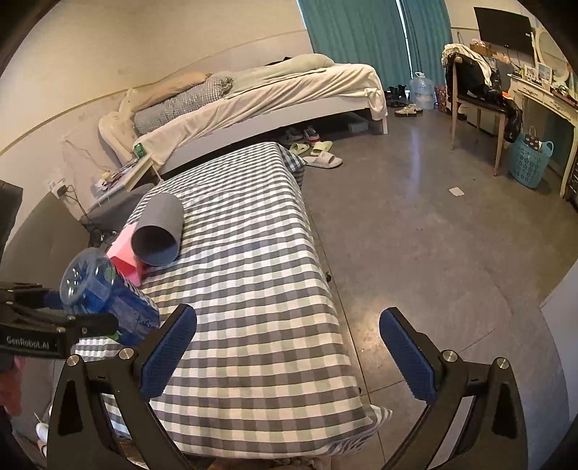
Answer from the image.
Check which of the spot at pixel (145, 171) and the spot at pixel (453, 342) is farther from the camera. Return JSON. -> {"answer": "spot at pixel (145, 171)"}
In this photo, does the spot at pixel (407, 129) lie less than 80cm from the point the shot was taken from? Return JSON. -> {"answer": false}
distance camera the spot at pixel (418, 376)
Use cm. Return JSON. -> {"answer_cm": 6.3}
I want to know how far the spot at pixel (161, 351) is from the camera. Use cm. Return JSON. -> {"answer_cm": 6.9}
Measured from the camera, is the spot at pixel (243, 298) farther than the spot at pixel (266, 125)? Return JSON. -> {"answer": false}
